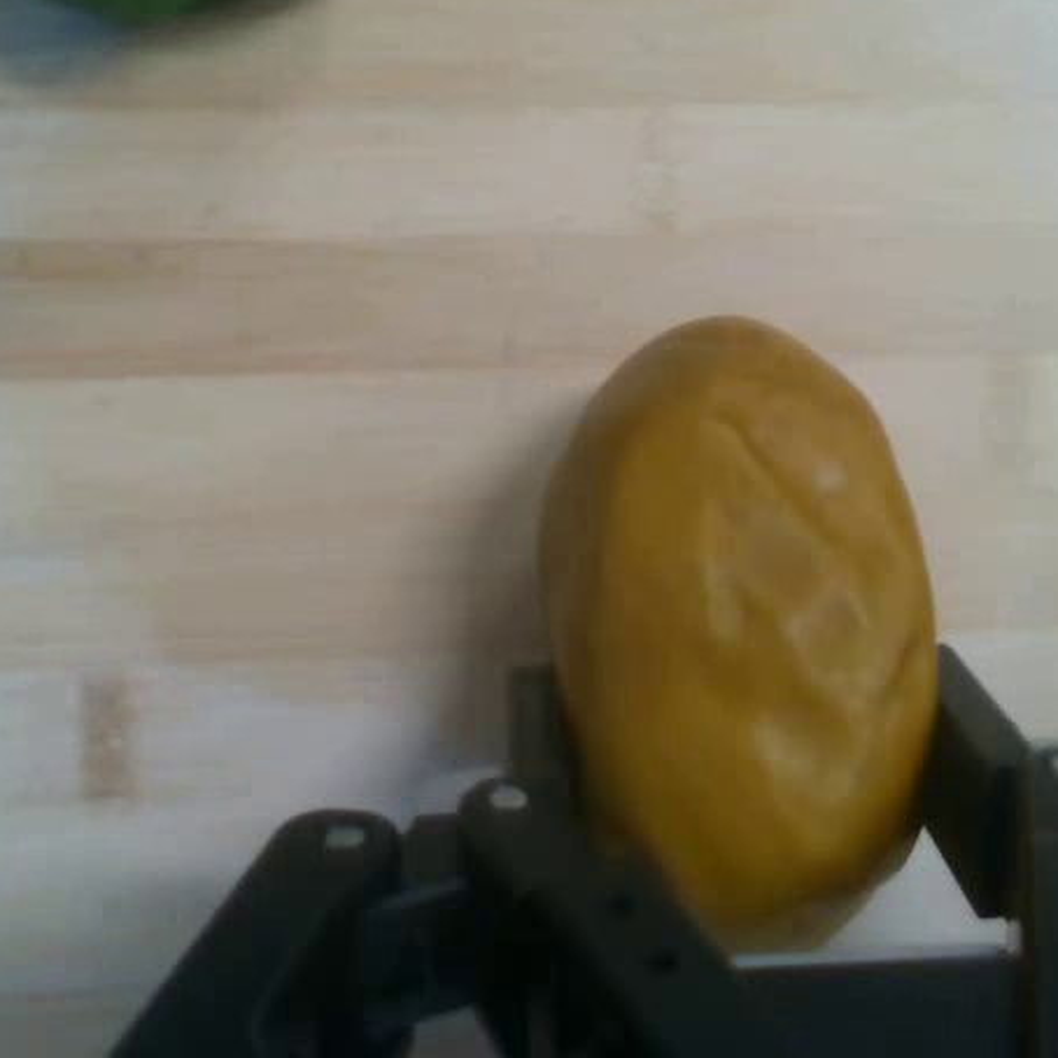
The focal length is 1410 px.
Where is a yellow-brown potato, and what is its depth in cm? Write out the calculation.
Location: (744, 614)
Endpoints: (557, 672), (926, 573)
Apparent size = √((926 - 557)² + (672 - 573)²) = 382 px
Real size ≈ 4.4 cm
Distance from the camera = focal length × real size / apparent size = 1410 × 4.4 / 382 = 16.2 cm
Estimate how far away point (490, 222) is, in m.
0.240
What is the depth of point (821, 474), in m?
0.162
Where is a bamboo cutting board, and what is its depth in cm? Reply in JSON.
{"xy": [196, 406], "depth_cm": 22.9}
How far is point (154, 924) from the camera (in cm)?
21.4
